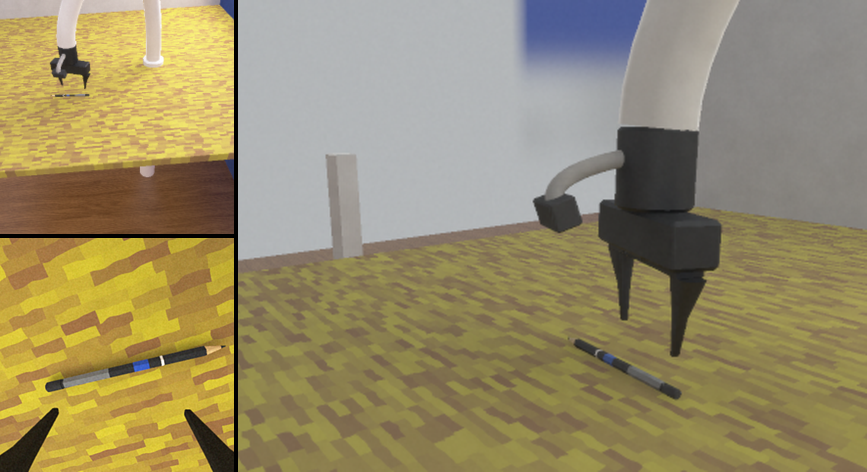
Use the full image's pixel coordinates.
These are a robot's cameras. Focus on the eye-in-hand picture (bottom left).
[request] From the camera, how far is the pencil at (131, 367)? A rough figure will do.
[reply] 127 millimetres
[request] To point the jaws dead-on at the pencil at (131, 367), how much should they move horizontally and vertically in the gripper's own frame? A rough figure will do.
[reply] right: 8 millimetres, then up: 26 millimetres
